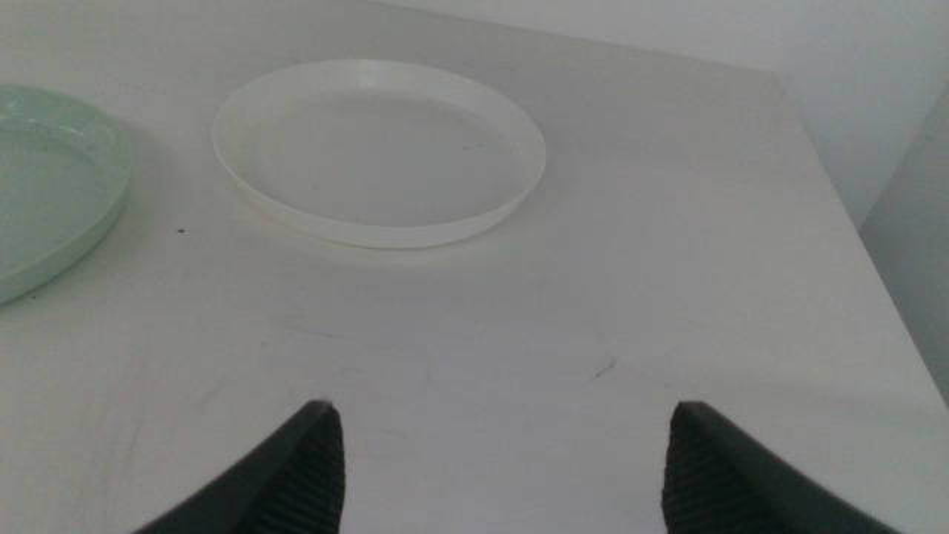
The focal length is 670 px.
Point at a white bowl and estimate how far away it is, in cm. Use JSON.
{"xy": [381, 149], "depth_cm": 40.7}
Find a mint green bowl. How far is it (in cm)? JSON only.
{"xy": [52, 184], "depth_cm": 34.2}
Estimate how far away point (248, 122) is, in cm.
40.0
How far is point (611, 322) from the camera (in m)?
0.326
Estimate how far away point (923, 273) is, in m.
0.561
